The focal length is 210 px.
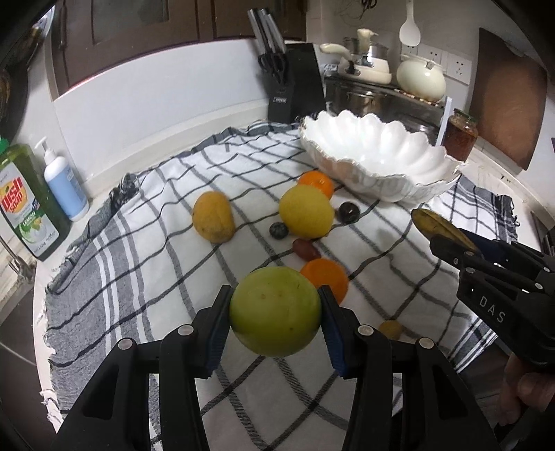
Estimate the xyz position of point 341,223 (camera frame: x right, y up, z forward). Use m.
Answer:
(0.082, 0.014, 0.255)

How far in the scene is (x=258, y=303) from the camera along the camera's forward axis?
0.088 metres

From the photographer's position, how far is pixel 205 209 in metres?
0.234

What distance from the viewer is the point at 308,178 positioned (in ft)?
0.847

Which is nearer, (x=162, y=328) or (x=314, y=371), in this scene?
(x=314, y=371)

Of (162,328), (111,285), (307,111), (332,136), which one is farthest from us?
(307,111)

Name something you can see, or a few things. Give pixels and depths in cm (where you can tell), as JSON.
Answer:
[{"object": "green apple", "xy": [275, 311], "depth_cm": 8.5}, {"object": "pump bottle", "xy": [66, 187]}, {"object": "checked cloth", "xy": [146, 264], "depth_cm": 22.1}]

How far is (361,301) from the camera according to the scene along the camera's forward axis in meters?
0.186

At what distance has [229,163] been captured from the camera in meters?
0.366

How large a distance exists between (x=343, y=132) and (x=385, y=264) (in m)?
0.304

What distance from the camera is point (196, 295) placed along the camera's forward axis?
0.642 ft

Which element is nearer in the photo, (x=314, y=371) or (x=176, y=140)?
(x=314, y=371)

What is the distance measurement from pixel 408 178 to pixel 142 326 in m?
0.322

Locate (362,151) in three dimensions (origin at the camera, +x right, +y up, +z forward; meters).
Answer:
(0.177, 0.171, 0.382)

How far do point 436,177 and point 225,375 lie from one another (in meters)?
0.415

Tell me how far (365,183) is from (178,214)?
0.822ft

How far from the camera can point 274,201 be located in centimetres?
28.7

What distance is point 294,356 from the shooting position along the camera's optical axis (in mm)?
156
